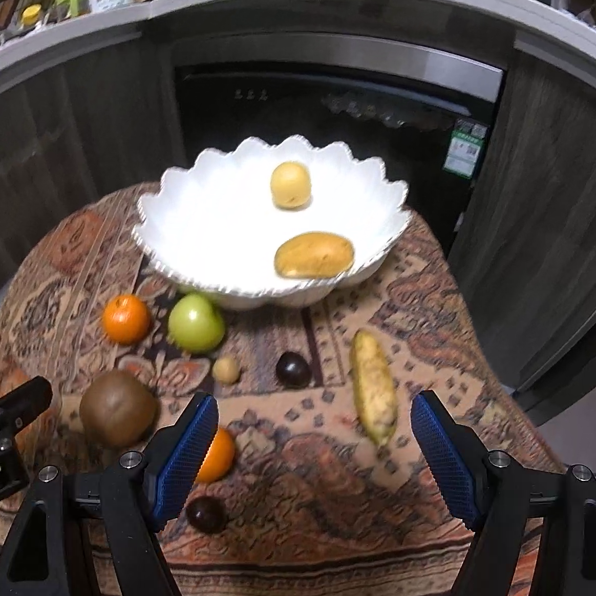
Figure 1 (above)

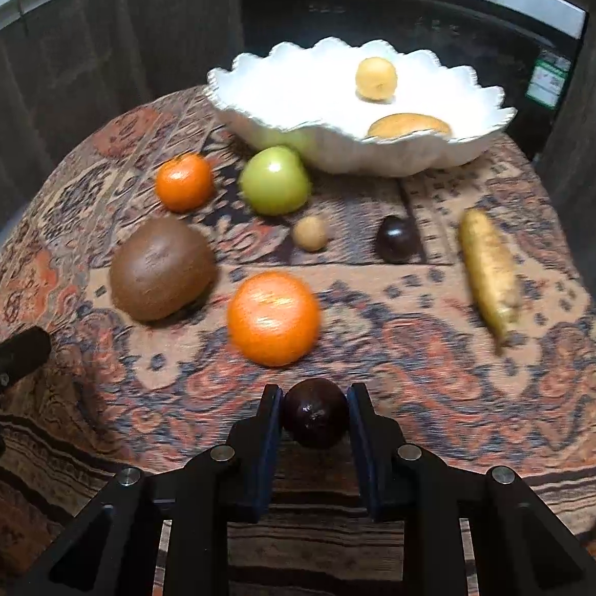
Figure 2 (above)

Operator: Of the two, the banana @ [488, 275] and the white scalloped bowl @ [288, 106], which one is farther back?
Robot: The white scalloped bowl.
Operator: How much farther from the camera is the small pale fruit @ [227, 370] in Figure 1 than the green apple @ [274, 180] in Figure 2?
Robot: 46 millimetres.
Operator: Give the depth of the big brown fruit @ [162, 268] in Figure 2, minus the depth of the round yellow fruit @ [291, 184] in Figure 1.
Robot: -206 millimetres.
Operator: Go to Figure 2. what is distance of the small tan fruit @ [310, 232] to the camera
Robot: 187 millimetres.
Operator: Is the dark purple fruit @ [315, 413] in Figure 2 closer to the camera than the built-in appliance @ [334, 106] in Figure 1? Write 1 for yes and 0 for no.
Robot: 1
